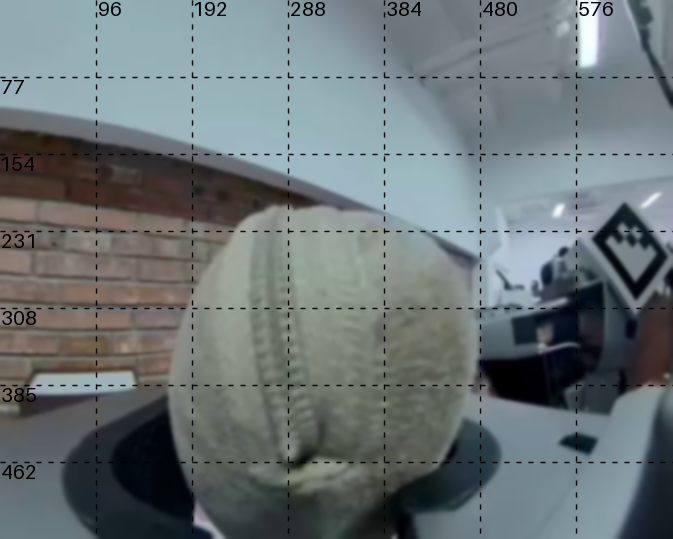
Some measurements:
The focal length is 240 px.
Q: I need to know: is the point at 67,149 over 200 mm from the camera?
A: Yep.
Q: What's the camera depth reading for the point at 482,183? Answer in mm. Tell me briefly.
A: Estimated at 2759 mm.
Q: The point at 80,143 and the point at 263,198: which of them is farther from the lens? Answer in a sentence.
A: The point at 263,198 is further.
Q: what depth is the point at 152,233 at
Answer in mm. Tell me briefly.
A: 488 mm or so.
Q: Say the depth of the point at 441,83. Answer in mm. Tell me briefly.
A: Close to 2011 mm.
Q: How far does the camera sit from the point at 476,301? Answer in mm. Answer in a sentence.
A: The point at 476,301 sits about 2789 mm away.
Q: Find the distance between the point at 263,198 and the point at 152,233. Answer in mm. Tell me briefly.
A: About 363 mm, straight-line.
